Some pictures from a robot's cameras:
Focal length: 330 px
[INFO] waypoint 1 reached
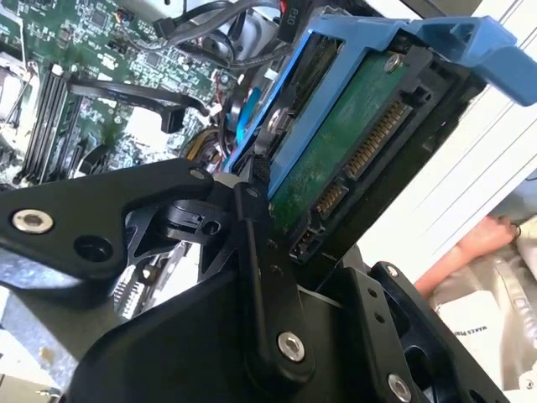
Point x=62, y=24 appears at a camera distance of 31.9 cm.
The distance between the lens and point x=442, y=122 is 8.5 cm.
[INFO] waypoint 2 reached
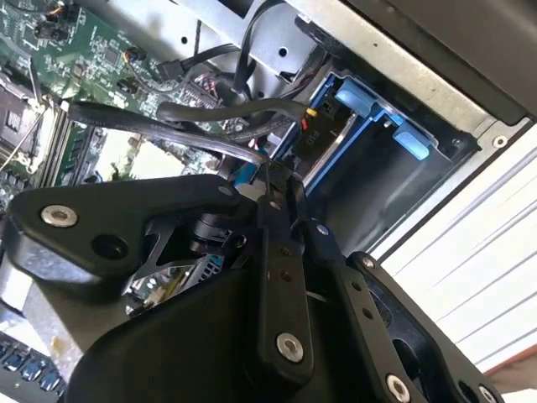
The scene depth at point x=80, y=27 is 28.9 cm.
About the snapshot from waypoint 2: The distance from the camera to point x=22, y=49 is 30.8 cm.
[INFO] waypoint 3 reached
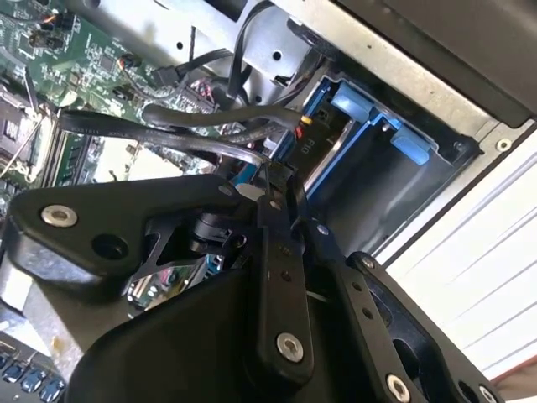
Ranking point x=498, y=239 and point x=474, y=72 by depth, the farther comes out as point x=498, y=239.
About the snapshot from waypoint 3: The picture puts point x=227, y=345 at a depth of 6.7 cm.
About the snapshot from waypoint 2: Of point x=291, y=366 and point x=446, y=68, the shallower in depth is point x=291, y=366.
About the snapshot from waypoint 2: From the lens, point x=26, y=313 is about 6.8 cm away.
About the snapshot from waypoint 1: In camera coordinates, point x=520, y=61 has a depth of 7.4 cm.
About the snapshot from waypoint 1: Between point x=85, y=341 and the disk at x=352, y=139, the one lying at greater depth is the disk at x=352, y=139.
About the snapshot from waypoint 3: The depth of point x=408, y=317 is 9.6 cm.
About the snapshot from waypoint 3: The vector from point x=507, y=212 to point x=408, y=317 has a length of 26.9 cm.
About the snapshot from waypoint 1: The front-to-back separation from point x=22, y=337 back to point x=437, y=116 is 2.4 cm.
